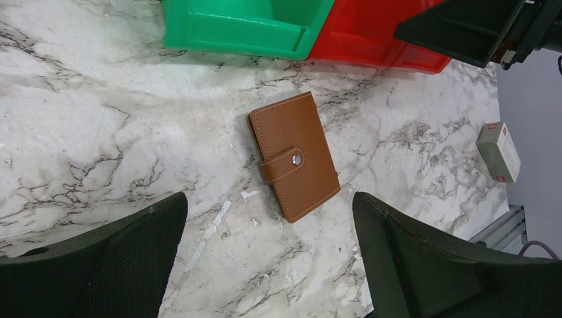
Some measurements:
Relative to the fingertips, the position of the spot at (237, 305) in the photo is lower.
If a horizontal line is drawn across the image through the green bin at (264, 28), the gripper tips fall below it.
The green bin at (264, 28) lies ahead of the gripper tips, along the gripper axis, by 12 cm.
